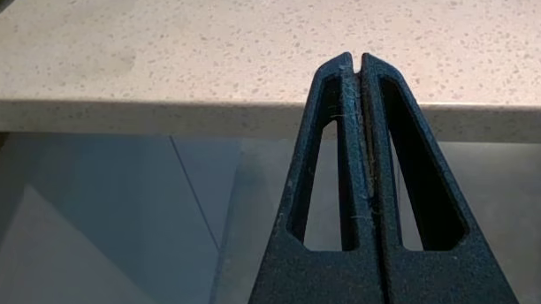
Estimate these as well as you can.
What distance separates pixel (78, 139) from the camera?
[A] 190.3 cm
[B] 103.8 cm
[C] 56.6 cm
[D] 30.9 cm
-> [C]
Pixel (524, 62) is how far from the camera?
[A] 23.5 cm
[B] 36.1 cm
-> [B]
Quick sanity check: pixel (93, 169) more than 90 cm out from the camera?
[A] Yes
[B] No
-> [B]
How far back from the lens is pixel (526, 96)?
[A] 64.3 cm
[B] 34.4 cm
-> [B]
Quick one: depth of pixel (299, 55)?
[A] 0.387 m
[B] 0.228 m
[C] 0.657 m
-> [A]
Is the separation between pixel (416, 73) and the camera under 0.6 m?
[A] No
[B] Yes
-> [B]
